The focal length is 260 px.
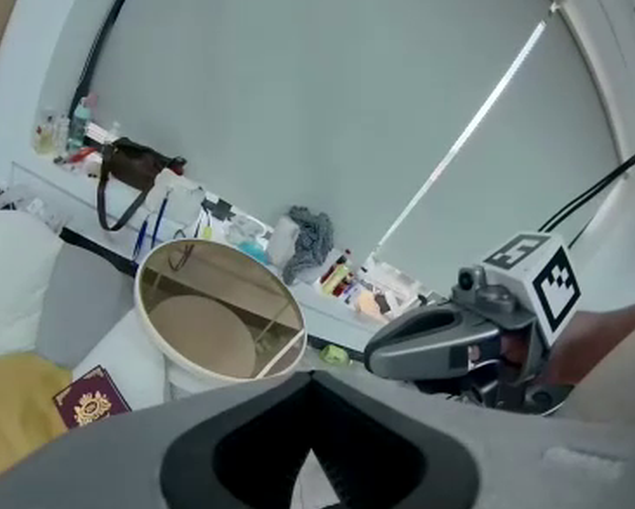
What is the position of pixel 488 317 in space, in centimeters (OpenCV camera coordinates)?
(15.6, 5.8, 21.3)

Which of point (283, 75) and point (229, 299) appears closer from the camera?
point (283, 75)

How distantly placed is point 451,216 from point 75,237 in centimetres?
200.2

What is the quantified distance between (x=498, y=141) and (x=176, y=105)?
5.513 ft

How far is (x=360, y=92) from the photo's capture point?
1076 mm

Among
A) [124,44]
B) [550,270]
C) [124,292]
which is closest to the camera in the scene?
[550,270]

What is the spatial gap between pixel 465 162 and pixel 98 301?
1.72m

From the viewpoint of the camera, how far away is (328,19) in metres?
0.91

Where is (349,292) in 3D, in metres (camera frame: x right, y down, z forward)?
(0.173, 0.207, 1.408)

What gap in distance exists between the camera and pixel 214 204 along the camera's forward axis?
1.24 m

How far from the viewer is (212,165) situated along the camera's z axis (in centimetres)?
116.1

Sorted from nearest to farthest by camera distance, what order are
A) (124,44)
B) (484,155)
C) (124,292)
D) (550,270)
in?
1. (550,270)
2. (124,292)
3. (124,44)
4. (484,155)

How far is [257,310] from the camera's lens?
3.879 feet

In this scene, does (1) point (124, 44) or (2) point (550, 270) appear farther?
(1) point (124, 44)

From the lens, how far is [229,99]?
1.03 meters

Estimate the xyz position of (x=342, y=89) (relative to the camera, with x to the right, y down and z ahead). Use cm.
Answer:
(11.1, -74.0, 106.3)

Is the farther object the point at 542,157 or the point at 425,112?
the point at 542,157

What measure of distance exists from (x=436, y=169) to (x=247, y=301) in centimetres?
118.6

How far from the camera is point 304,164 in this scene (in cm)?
121.0

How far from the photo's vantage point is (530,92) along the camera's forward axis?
111.8 centimetres

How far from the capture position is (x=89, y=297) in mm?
603

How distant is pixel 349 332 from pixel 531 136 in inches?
64.67

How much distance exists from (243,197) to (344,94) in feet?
2.22
